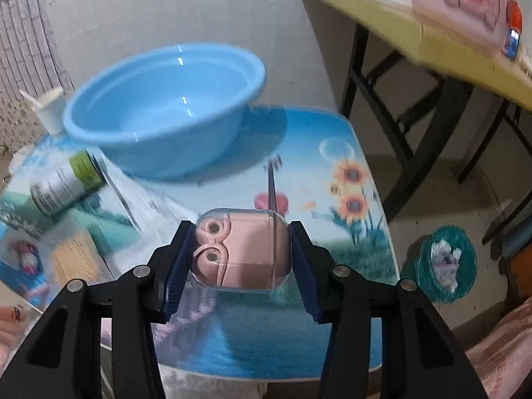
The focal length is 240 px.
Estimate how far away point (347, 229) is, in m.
0.21
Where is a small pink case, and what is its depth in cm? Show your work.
Location: (242, 250)
Opposite edges: (196, 248), (290, 251)
Apparent size = sqrt((290 - 196)**2 + (251 - 248)**2) = 94 px
Real size ~ 4.1 cm
Distance from the camera = focal length * real size / apparent size = 240 * 4.1 / 94 = 10.5 cm
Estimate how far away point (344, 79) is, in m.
0.70
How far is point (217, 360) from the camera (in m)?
0.13
